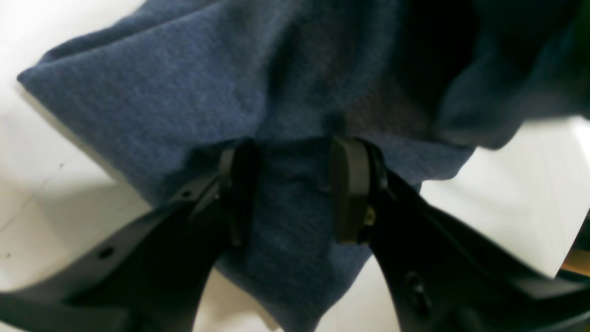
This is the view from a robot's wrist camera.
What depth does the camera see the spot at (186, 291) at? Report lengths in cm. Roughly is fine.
8 cm
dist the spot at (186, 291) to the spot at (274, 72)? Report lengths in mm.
94 mm
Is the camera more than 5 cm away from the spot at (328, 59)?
Yes
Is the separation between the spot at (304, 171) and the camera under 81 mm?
No
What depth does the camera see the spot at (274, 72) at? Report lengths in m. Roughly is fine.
0.12 m
